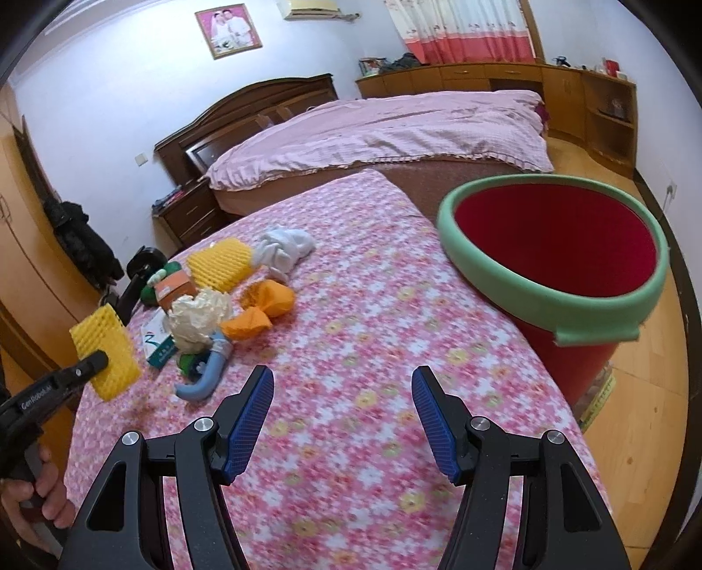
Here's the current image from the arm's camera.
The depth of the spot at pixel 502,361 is 0.142 m.
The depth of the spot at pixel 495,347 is 0.150 m.
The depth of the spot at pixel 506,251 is 0.322 m.
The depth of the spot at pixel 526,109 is 0.785 m.
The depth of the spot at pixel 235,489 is 0.134 m.
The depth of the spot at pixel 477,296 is 0.182 m.
